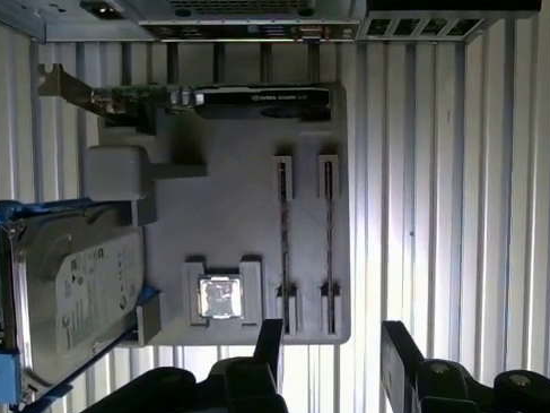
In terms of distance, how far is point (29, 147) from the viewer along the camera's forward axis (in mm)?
390

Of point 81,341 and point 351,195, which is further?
point 351,195

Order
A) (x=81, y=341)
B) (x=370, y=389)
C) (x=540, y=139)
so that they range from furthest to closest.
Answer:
(x=370, y=389), (x=540, y=139), (x=81, y=341)

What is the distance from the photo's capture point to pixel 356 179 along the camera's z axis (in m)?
0.36

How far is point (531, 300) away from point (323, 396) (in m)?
0.20

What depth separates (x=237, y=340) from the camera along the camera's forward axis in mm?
381

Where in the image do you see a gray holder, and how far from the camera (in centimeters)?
[234,213], 37.2 centimeters

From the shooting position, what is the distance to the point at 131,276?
355mm

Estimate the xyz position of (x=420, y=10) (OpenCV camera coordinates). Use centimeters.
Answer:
(7.5, -10.1, 22.3)

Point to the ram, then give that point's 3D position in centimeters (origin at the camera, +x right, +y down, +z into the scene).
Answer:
(285, 237), at (0.9, 2.5, 36.6)

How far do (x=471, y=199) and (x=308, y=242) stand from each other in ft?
0.46

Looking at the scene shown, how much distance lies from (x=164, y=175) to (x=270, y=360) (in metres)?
0.18

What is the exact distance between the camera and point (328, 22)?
0.30 m

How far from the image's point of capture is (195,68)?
0.37 m

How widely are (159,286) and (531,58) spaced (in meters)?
0.36

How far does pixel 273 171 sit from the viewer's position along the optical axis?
1.155 feet

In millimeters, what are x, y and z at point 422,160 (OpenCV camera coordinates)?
(122, -38, 359)

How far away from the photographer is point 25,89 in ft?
1.26
